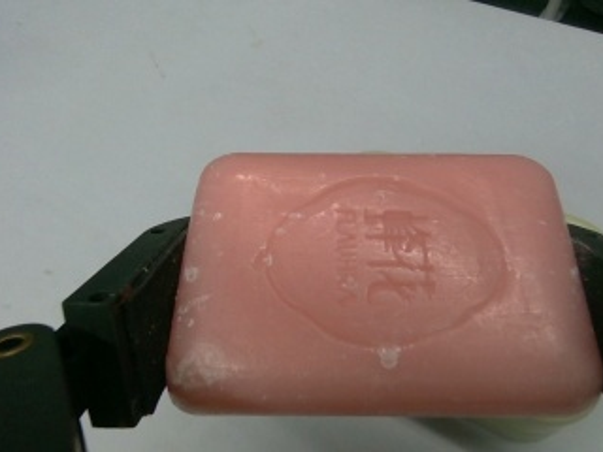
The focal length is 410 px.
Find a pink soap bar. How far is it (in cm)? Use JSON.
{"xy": [381, 292], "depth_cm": 7.2}
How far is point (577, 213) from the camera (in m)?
0.21
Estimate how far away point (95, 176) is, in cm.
23.6
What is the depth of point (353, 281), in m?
0.07
